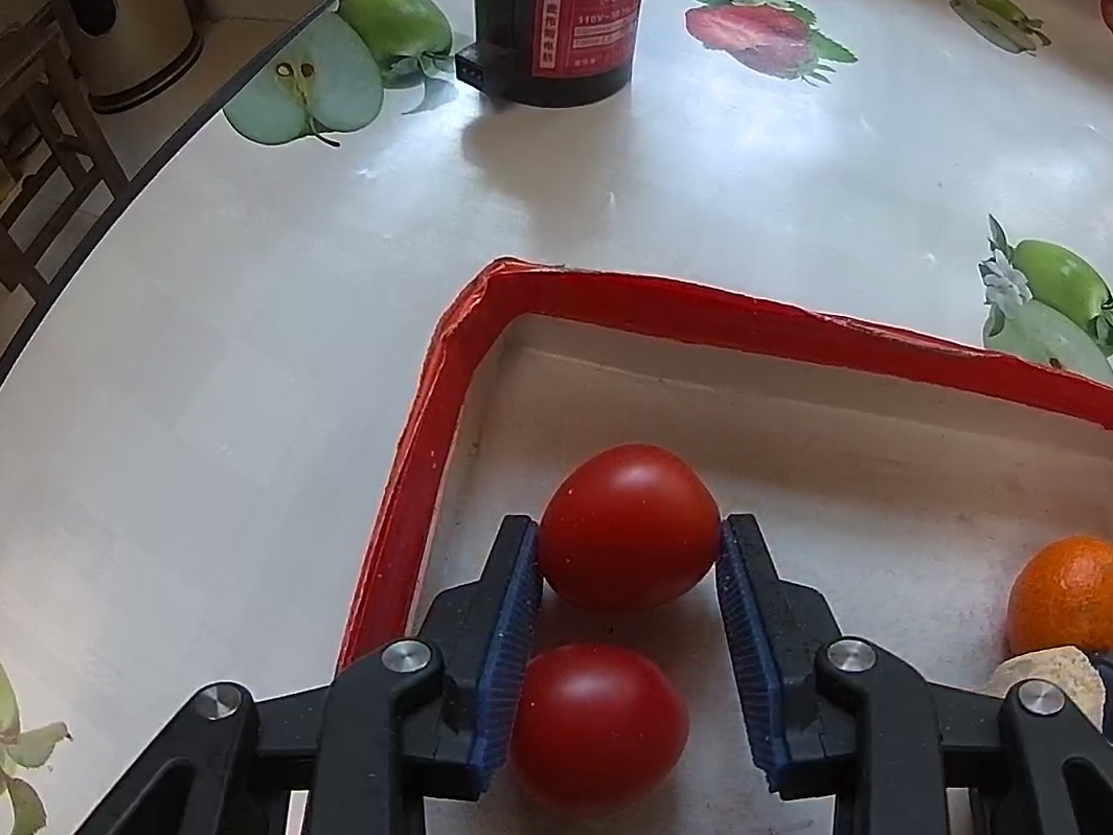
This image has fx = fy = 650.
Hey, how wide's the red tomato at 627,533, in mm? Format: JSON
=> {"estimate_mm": 33}
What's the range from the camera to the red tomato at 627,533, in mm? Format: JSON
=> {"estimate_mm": 108}
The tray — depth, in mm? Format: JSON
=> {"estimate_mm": 150}
